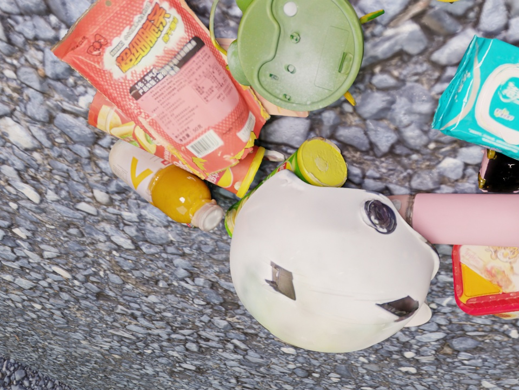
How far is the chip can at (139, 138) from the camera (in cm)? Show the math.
Opposite edges: (88, 115), (256, 172)
Physical size across the view ≈ 22.4 cm
Apparent size = √((256 - 88)² + (172 - 115)²) = 177 px
Focal length ≈ 500 px
Distance = focal length × physical size / apparent size = 500 × 22.4 / 177 = 63.3 cm
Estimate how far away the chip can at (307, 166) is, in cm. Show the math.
Opposite edges: (225, 217), (345, 162)
Physical size across the view ≈ 18.3 cm
Apparent size = √((345 - 225)² + (217 - 162)²) = 132 px
Distance = focal length × physical size / apparent size = 500 × 18.3 / 132 = 69.3 cm
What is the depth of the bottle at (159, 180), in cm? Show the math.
Opposite edges: (109, 157), (224, 215)
Physical size across the view ≈ 17.2 cm
Apparent size = √((224 - 109)² + (215 - 157)²) = 129 px
Distance = focal length × physical size / apparent size = 500 × 17.2 / 129 = 66.7 cm
